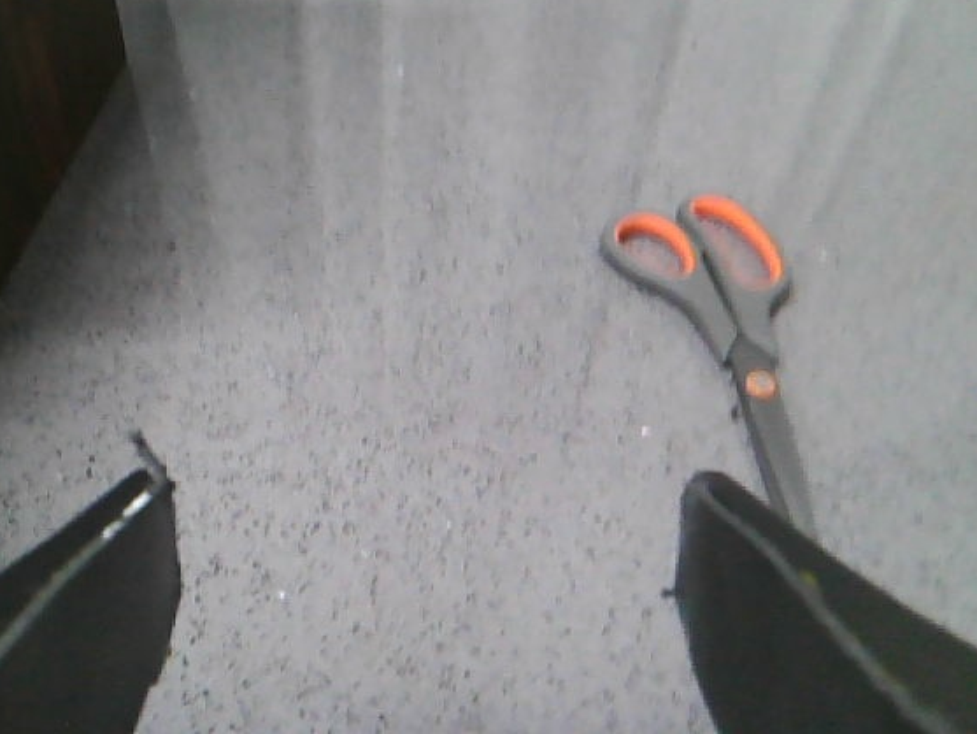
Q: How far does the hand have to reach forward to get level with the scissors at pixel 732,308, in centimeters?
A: About 23.5 cm.
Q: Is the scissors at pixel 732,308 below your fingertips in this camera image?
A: No.
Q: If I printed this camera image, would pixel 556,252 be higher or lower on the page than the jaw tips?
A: Pixel 556,252 is higher in the camera image.
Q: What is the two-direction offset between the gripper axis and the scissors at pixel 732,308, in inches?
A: It's 4.9 in to the right and 2.4 in down.
